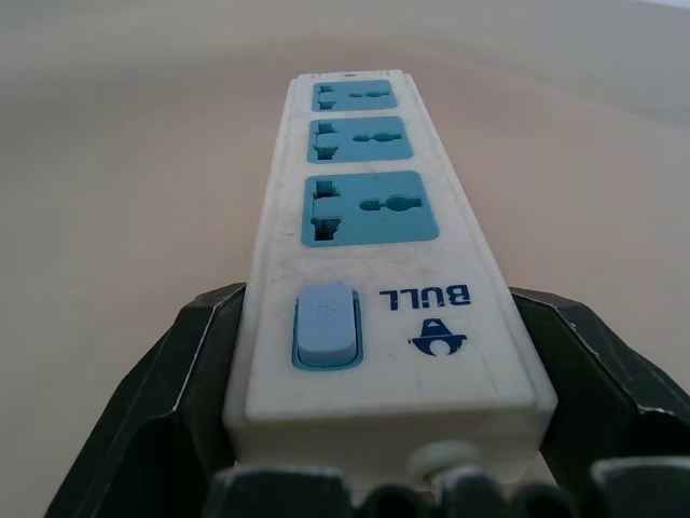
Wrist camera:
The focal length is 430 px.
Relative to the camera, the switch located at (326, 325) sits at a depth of 7.3 cm.
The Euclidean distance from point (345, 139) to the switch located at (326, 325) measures 7.9 cm.
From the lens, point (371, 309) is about 7.9 cm away.
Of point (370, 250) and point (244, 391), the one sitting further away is point (370, 250).
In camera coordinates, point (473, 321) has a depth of 7.6 cm.
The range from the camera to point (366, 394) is 6.7 cm.
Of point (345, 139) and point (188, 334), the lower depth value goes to point (188, 334).
